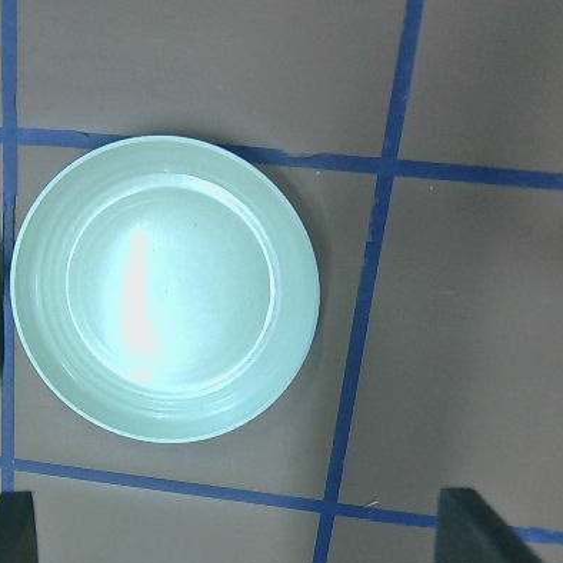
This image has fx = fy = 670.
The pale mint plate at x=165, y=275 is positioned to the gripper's left.
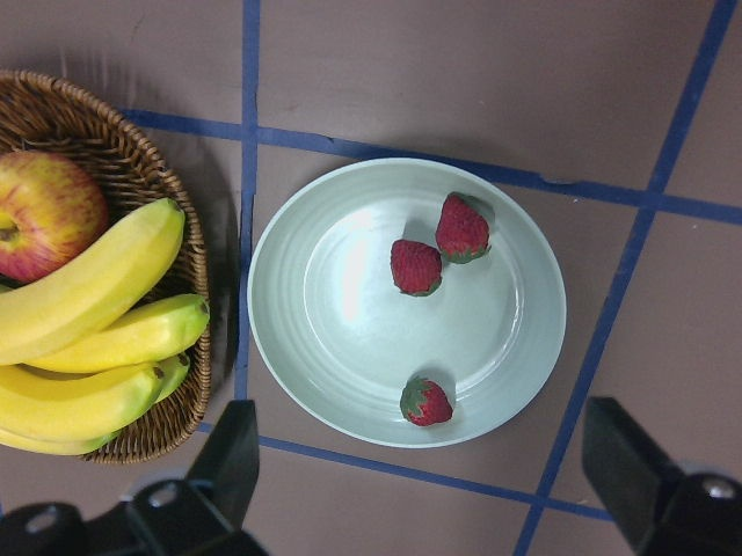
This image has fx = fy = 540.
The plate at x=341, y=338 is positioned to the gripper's left.
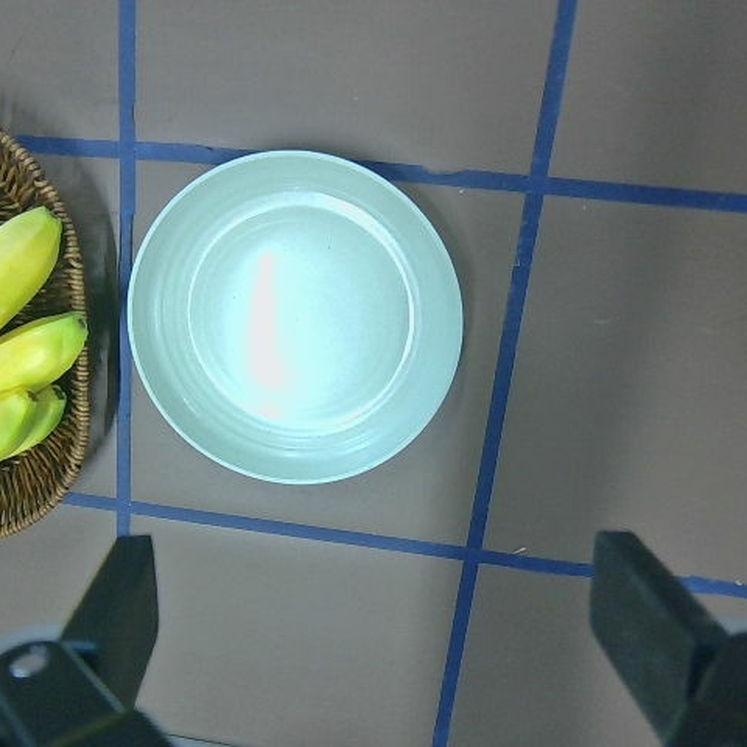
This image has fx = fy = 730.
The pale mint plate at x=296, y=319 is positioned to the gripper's left.
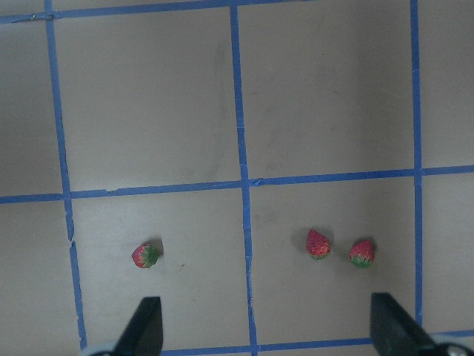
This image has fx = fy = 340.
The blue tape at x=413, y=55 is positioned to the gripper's right.
